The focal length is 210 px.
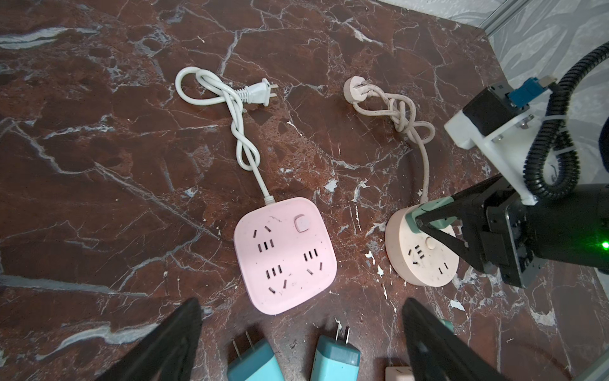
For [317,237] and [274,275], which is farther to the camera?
[317,237]

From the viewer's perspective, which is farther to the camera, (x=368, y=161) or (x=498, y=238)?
(x=368, y=161)

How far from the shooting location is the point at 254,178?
263 millimetres

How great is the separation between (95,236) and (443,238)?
13.82 inches

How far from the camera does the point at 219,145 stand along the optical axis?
0.26 m

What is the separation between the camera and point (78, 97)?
22.6 cm

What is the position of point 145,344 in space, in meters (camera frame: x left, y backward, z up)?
(0.051, -0.068, -0.046)

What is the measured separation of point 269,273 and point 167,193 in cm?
13.5

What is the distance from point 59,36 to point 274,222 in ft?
1.01

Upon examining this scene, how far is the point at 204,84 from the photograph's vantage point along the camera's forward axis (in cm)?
26.2

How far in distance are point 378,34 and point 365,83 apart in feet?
0.57

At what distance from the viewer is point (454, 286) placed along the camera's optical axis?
31.6 centimetres

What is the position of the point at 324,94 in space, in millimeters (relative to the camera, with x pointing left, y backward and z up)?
(-34, -336, 140)

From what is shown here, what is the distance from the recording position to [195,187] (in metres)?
0.24

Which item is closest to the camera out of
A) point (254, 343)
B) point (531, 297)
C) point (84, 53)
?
point (254, 343)

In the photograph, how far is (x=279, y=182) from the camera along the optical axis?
0.27 metres

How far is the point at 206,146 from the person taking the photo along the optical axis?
255 mm

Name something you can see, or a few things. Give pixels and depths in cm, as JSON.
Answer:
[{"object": "pink square power strip", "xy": [284, 254], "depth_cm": 22.0}]
